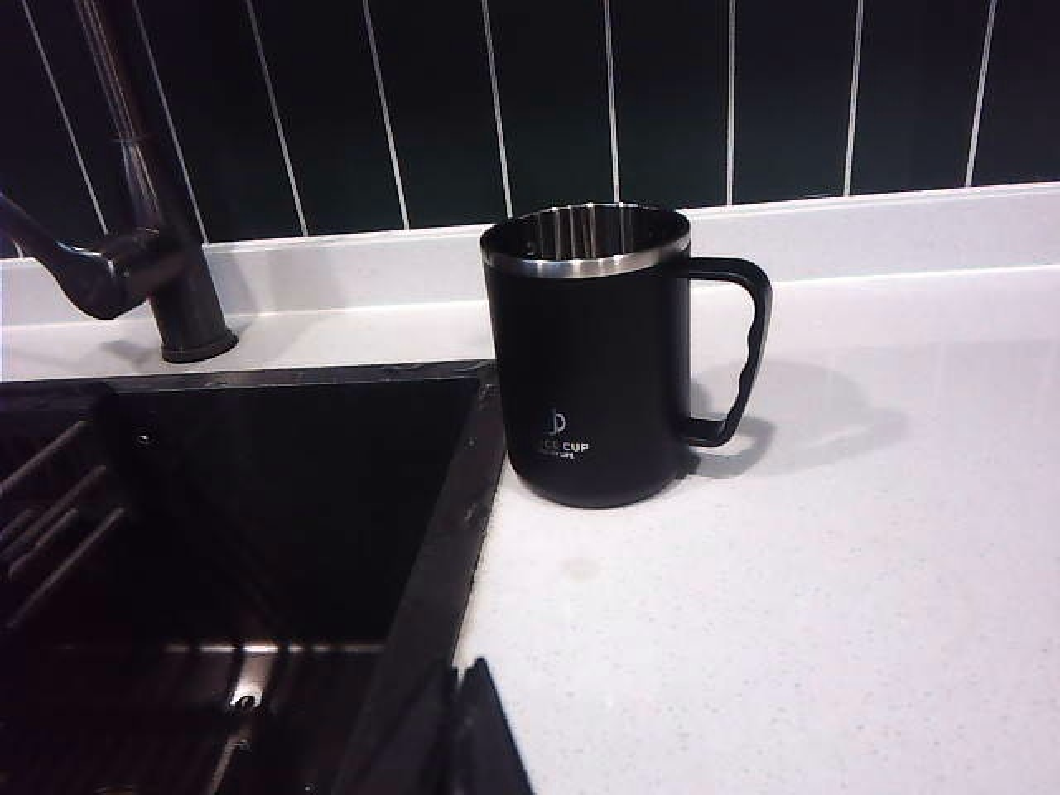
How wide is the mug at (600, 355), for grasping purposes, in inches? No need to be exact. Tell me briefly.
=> A grasp on the mug at (600, 355) requires a jaw opening of about 4 in.
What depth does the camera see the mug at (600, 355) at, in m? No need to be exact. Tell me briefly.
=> Measured from the camera, the mug at (600, 355) is 0.28 m away.
